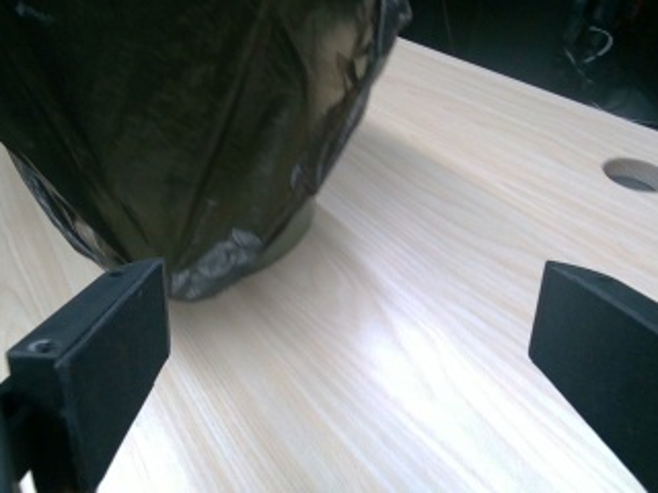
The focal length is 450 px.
<question>Give the depth of the bag at pixel 181,124 relative to the camera. Answer in a sentence.</question>
<answer>It's about 18.3 centimeters away.</answer>
<question>Depth of the surface at 414,126 from the viewer? Tell me briefly.</question>
<answer>Roughly 43.6 centimeters from the viewpoint.</answer>
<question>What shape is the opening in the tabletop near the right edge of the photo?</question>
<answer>The opening is round.</answer>
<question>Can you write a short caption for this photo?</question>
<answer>A robot gripper faces a bin lined with black plastic on a light wooden tabletop.</answer>
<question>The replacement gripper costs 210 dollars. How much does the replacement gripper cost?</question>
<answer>The replacement gripper costs 210 dollars.</answer>
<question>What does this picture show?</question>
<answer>A dark plastic bag lines a container standing on a pale wood-grain table, with two black gripper fingers in the foreground.</answer>
